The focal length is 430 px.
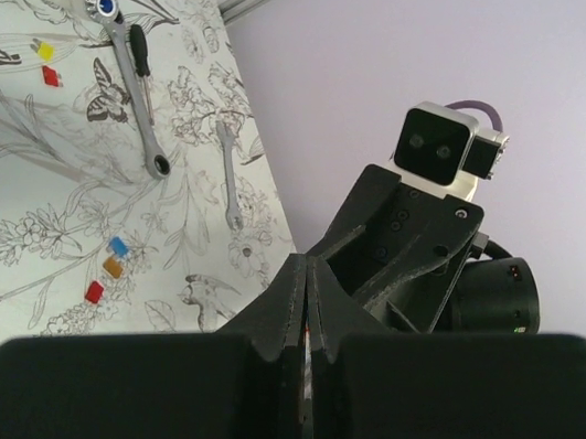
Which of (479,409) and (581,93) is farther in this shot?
(581,93)

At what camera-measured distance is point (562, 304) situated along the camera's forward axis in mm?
709

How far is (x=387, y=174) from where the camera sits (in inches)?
9.76

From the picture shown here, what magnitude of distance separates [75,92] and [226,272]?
0.28m

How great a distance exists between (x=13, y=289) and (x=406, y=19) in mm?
713

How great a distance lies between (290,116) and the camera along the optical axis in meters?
0.82

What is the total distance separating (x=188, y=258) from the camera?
20.87 inches

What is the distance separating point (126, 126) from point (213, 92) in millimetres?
241

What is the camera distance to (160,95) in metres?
0.58

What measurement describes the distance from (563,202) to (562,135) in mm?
110

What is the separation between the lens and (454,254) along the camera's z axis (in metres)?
0.20

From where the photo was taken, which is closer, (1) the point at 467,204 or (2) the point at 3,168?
(1) the point at 467,204

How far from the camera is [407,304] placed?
21.9 centimetres

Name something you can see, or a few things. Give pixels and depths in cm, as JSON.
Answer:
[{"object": "silver ratchet wrench", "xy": [135, 90], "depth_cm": 53.3}, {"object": "spanner", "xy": [231, 178], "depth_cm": 67.5}]

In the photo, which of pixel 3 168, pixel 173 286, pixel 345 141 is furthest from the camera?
pixel 345 141

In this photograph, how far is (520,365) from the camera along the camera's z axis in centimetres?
3.2

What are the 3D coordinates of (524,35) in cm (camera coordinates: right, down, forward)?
(38.2, -30.3, 68.5)

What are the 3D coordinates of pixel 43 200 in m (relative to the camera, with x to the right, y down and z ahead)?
(-0.219, -0.017, 0.386)
